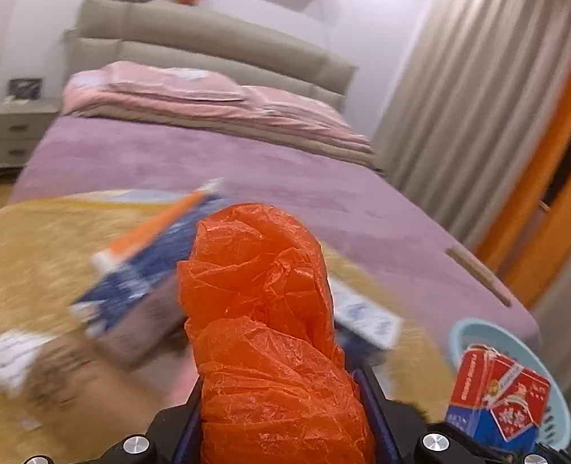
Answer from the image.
What's the straight distance from pixel x=331, y=435 over to pixel x=260, y=341, in feet? Reply in plain English. -> The straight-line distance between pixel x=331, y=435 and pixel x=260, y=341 is 0.1 feet.
Can you tell how far pixel x=450, y=79 is from the camera, in feet? Reply in plain English. -> The distance between the lens and pixel x=450, y=79 is 6.9 feet.
I'd like the distance from the camera to pixel x=223, y=150. Measure in feet. Reply in plain English. -> Pixel x=223, y=150 is at a depth of 4.4 feet.
how far away is pixel x=223, y=150 from pixel x=450, y=79
Measure in feet. Reply in plain English. -> Measured in 3D, the distance from pixel x=450, y=79 to pixel x=223, y=150 is 5.8 feet.
does the camera sit more than 0.7 feet from pixel x=260, y=341
Return a boolean. -> False
Would you say pixel x=126, y=173 or pixel x=331, y=435 is farther from the camera? Reply in plain English. -> In this photo, of pixel x=126, y=173 and pixel x=331, y=435, the more distant one is pixel x=126, y=173.
